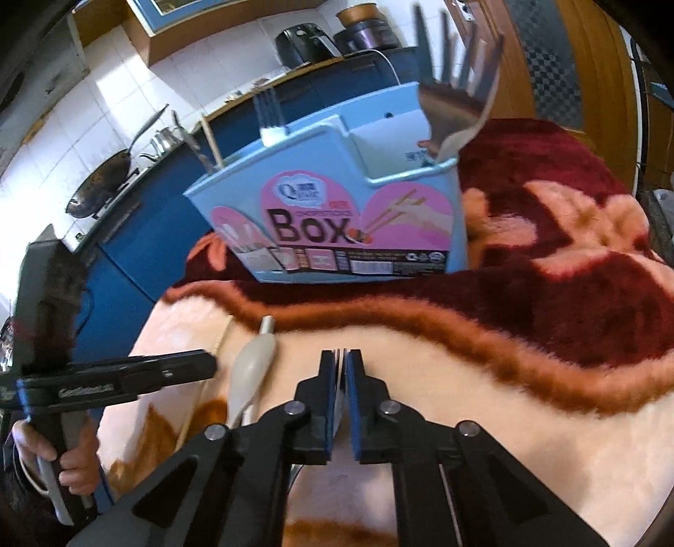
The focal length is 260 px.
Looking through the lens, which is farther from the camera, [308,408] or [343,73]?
[343,73]

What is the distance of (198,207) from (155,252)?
585mm

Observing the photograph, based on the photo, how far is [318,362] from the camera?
0.145 metres

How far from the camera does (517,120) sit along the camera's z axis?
0.823ft

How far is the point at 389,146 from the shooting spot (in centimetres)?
15.0

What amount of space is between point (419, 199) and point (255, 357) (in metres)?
0.130

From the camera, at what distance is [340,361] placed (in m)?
0.135

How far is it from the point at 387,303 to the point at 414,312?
0.062 ft

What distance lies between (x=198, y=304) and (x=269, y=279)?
100mm

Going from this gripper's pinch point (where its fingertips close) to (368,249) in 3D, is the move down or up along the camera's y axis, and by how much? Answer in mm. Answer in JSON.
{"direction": "up", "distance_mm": 62}

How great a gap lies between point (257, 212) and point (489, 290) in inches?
5.78

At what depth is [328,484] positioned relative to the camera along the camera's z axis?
9.7 cm

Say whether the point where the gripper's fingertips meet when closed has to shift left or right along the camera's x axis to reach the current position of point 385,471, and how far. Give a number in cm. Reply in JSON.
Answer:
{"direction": "right", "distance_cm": 2.0}

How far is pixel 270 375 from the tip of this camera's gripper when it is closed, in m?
0.052

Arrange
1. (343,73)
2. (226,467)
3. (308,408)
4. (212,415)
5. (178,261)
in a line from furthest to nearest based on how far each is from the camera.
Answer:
1. (343,73)
2. (178,261)
3. (212,415)
4. (308,408)
5. (226,467)

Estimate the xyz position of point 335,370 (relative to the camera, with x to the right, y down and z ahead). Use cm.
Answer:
(-0.1, 3.4, 10.8)

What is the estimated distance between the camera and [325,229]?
150 mm

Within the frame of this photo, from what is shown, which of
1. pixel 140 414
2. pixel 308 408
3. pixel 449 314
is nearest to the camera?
pixel 308 408

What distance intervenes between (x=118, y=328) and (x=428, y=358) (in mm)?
841

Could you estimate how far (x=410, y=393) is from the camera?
11.2cm

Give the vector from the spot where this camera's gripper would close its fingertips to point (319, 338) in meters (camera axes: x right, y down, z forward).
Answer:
(-0.013, -0.008, 0.027)

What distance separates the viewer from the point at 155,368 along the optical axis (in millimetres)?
123

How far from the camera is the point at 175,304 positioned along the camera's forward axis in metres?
0.286

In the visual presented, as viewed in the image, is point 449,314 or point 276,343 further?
point 276,343

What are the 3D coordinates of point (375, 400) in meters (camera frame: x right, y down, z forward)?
(0.013, 0.038, 0.085)

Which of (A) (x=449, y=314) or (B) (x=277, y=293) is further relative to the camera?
(B) (x=277, y=293)

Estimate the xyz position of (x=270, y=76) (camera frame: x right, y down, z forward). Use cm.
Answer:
(-34.6, -111.2, 94.9)
